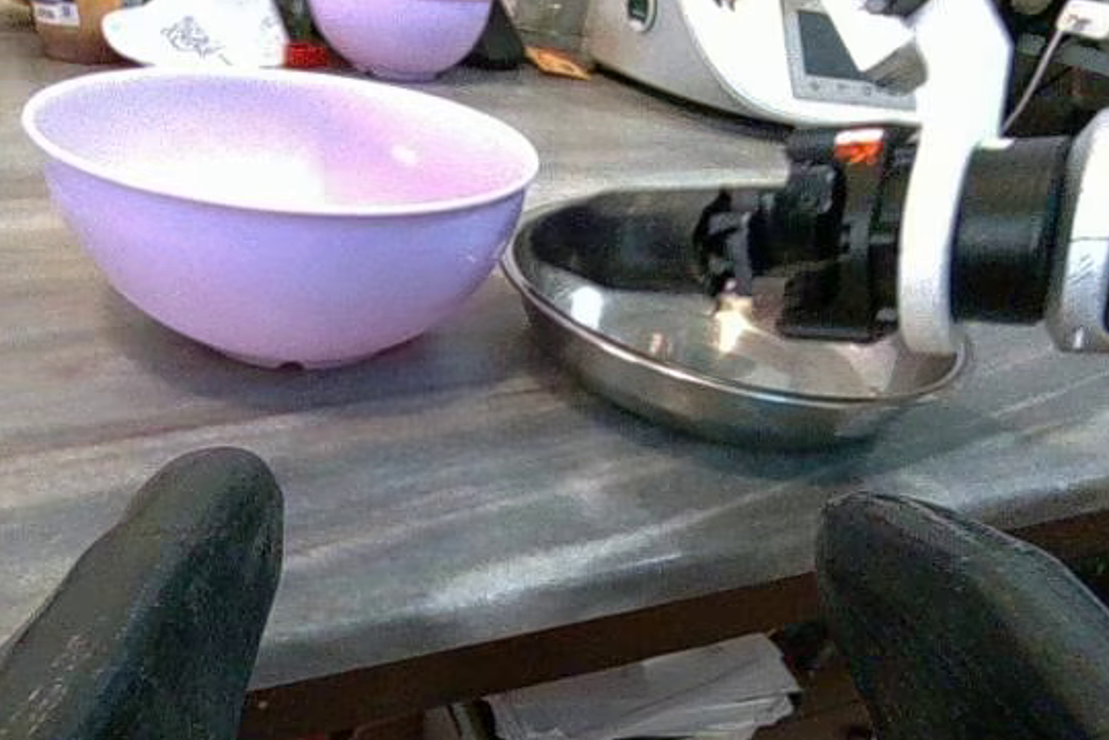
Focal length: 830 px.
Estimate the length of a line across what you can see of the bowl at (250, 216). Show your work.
Real span ≈ 12.1 cm
Endpoints: (60, 209), (512, 227)
Span in pixels = √((512 − 60)² + (227 − 209)²) = 452 px
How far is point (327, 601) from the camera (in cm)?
18.2
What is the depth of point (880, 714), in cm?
8.7
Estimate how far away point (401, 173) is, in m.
0.304
